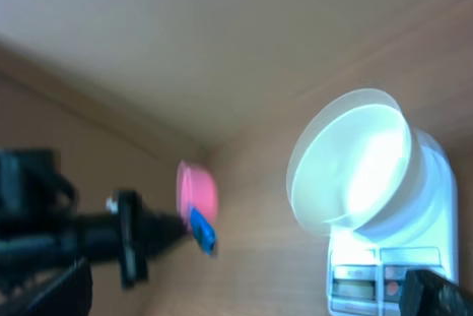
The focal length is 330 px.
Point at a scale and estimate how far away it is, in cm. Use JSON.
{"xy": [372, 185], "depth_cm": 41.4}
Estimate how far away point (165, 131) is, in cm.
109.8
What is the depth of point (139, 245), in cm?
32.9
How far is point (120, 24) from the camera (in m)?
0.752
